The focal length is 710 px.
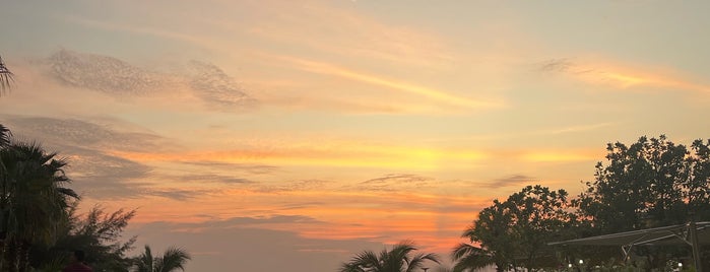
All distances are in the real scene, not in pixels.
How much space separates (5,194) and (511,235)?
33.0m

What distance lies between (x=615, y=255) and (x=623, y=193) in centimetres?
449

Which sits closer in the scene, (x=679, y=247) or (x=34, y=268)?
(x=34, y=268)

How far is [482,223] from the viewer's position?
147ft

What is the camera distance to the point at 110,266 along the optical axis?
97.3ft

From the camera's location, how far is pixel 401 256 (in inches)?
835

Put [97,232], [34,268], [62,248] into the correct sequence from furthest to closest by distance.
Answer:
[97,232]
[62,248]
[34,268]

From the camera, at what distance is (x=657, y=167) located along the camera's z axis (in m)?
44.4

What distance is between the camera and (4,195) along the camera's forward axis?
1555 cm

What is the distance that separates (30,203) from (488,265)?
29.9 metres

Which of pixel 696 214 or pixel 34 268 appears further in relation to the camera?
pixel 696 214

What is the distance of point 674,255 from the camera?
135ft

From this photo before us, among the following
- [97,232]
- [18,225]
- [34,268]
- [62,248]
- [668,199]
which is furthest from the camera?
[668,199]

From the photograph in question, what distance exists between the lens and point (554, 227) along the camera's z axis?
144 ft

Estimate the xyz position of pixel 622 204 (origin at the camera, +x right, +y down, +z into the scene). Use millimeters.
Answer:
(16661, 4276, 44125)

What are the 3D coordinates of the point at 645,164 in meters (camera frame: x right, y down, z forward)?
(18.18, 1.81, 44.28)

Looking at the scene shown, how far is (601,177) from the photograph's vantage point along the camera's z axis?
152 feet

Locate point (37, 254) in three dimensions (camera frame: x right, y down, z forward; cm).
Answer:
(-1089, 405, 2423)

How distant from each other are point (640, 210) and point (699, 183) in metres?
3.82

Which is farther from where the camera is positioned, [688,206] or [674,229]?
[688,206]

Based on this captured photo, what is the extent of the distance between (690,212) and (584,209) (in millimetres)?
6104

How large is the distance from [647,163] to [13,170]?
126 feet

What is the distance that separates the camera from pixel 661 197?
44.1 meters
